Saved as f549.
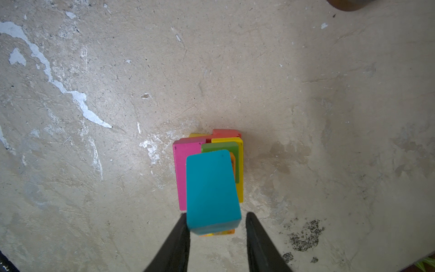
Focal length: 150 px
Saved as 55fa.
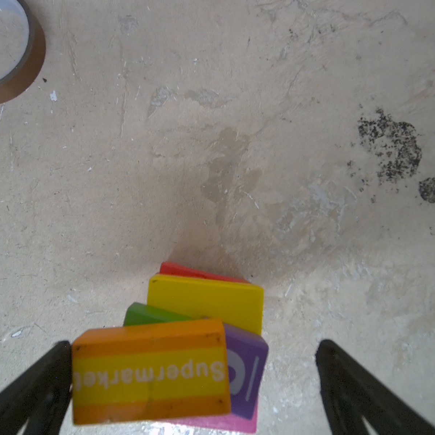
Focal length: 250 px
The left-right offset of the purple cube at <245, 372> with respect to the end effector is 2.3 cm right.
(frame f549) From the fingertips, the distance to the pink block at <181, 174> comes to 5.5 cm.
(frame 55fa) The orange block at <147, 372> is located 1.9 cm from the end effector's fingertips.
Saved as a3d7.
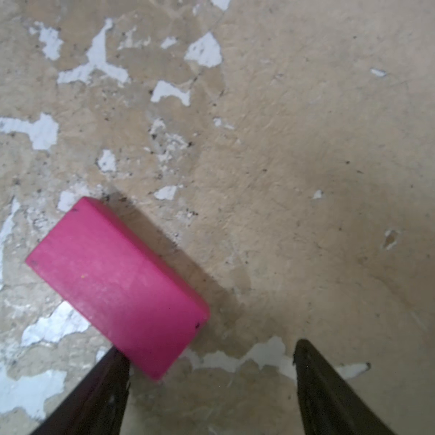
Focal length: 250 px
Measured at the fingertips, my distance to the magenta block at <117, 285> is 4.3 cm.
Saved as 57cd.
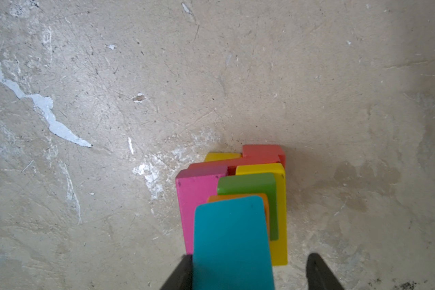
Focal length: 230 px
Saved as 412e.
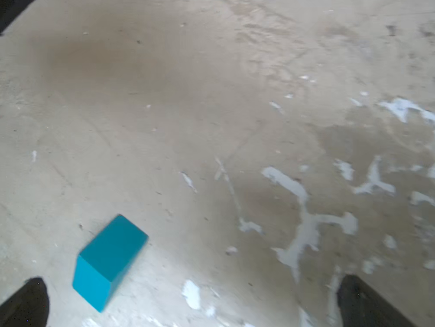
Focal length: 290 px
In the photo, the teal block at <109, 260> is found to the left of the gripper.
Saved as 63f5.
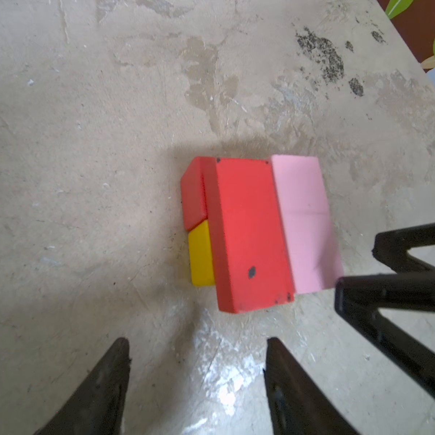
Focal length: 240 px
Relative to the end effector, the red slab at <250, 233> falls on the right.
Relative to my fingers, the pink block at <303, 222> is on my right.
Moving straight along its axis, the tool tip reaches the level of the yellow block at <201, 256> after 3.7 cm.
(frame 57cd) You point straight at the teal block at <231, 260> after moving 0.6 cm left and 1.0 cm up.
